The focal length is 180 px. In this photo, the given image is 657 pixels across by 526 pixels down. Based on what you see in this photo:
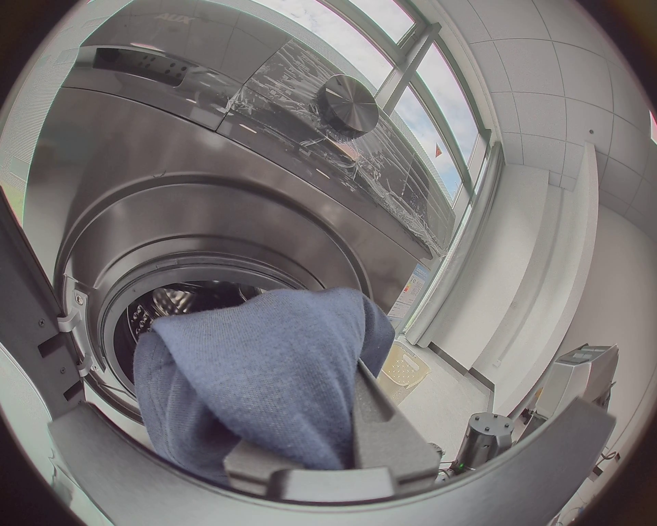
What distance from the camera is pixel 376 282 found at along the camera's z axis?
0.244 meters

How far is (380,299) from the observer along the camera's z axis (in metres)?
0.266

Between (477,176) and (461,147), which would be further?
(477,176)

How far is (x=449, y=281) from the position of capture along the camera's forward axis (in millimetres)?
1756

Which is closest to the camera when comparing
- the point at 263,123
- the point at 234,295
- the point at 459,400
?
the point at 263,123

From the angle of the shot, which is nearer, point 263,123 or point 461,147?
point 263,123

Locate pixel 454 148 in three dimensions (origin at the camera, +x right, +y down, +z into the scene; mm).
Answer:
(1196, -1077, 1276)

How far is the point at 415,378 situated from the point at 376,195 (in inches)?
37.77

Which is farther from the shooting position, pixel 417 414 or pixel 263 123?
pixel 417 414

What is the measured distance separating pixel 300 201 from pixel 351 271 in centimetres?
10.6

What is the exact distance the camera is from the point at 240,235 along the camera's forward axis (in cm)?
14.7

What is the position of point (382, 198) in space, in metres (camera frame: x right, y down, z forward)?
(0.059, -0.070, 0.184)

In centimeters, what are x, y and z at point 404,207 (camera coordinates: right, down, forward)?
(9.3, -6.7, 20.1)

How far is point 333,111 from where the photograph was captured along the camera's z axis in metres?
0.118

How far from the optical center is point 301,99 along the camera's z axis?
0.110 meters

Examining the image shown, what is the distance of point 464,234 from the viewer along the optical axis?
172.0cm

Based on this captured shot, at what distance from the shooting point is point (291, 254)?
6.99 inches

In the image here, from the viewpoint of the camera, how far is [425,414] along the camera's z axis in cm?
81.5

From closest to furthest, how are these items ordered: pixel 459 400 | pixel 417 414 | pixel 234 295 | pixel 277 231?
pixel 277 231 → pixel 234 295 → pixel 417 414 → pixel 459 400

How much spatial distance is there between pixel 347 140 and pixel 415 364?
1.011m

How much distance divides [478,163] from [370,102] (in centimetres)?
254.3

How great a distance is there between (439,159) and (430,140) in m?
0.242

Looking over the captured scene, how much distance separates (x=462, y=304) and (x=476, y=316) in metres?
0.227
